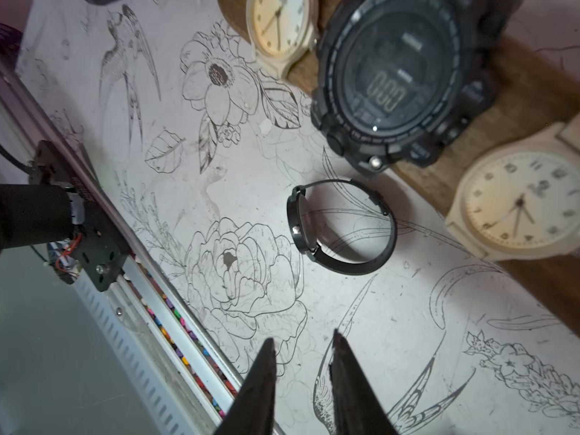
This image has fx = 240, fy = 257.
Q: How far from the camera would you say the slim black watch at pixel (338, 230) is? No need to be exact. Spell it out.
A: Eighteen centimetres
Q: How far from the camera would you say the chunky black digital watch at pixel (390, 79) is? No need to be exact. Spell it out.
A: Seven centimetres
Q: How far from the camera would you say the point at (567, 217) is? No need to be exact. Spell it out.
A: Six centimetres
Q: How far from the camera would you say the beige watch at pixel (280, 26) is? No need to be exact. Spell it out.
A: Ten centimetres
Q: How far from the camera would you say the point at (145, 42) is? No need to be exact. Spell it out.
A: Twenty-five centimetres
